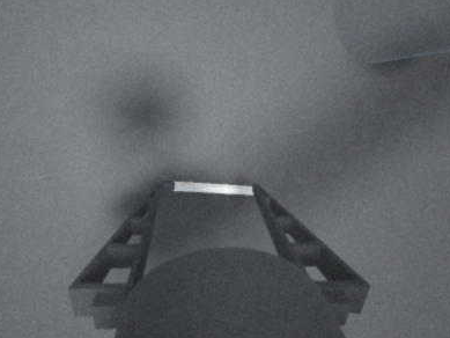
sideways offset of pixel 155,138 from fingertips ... 0.04 metres left
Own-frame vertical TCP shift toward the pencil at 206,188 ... down
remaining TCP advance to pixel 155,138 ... 0.02 metres
